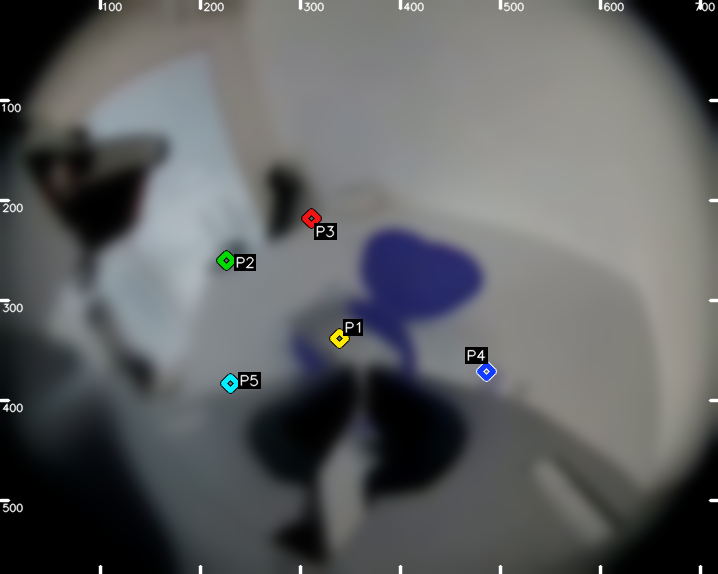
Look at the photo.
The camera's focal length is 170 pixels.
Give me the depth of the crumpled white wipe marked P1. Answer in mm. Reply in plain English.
The distance from the camera to the crumpled white wipe marked P1 is 134 millimetres.
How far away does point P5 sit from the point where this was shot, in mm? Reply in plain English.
From the lens, point P5 is about 144 millimetres away.
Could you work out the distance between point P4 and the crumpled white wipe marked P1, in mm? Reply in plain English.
The Euclidean distance from point P4 to the crumpled white wipe marked P1 measures 113 millimetres.
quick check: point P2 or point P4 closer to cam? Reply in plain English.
Checking point P2 against point P4, the one with less depth is point P4.
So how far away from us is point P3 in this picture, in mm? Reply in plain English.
From where the picture was taken, point P3 is about 1057 millimetres away.
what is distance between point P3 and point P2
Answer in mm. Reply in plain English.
The 3D distance between point P3 and point P2 comes to 594 millimetres.
